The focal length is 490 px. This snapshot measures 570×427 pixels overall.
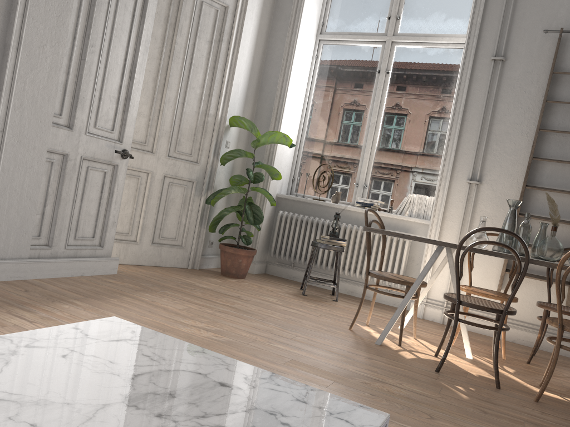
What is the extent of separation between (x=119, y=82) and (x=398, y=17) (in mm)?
3231

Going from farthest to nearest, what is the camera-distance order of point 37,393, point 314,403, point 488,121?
1. point 488,121
2. point 314,403
3. point 37,393

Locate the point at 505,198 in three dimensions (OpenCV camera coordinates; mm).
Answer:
(2005, -173, 4483)

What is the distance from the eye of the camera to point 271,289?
4.73 meters

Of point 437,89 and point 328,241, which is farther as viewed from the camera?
point 437,89

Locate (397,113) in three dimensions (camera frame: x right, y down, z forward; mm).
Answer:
(1242, -1160, 5465)

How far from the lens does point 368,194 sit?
5.55 metres

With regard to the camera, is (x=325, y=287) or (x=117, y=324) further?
(x=325, y=287)

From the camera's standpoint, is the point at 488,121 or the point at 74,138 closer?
the point at 74,138

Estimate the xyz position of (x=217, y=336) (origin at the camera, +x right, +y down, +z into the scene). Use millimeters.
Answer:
(-392, 687, 2864)

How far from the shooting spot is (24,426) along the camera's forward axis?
79 cm

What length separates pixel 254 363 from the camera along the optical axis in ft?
8.23

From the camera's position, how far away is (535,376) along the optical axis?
10.9 ft

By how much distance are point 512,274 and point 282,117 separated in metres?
2.87

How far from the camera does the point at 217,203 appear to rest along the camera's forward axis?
5.30m

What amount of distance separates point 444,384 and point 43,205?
112 inches

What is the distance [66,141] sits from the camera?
348 centimetres

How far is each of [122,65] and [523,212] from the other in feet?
11.9

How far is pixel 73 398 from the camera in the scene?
0.91 meters

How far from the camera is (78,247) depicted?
3753 millimetres

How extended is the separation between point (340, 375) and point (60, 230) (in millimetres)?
2283

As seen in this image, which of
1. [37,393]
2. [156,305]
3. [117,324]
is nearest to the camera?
[37,393]

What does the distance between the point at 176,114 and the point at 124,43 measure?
100 centimetres
